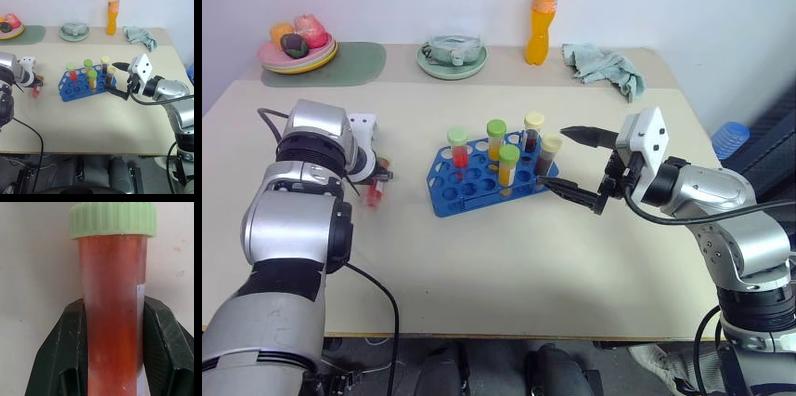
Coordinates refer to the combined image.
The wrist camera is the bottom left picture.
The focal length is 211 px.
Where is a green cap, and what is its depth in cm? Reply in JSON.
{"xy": [113, 217], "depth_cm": 7.1}
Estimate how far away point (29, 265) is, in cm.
10.0
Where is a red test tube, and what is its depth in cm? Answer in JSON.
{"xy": [113, 317], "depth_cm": 7.8}
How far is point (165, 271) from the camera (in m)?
0.101
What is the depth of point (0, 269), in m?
0.101
